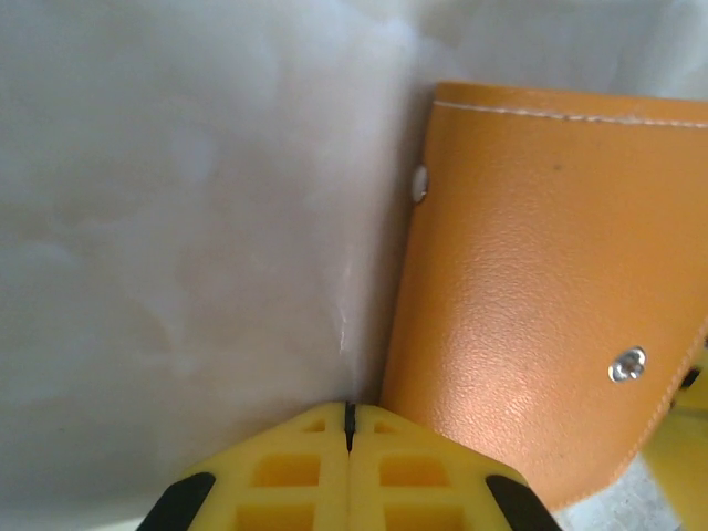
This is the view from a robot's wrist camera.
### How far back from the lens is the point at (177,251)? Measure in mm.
61

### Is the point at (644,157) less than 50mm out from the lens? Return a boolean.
False

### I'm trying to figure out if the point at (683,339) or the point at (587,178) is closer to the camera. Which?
point at (587,178)

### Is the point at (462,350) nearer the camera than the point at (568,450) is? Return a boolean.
True

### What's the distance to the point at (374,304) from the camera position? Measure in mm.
87

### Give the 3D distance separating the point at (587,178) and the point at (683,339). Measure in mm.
58

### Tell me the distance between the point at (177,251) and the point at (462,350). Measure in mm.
51

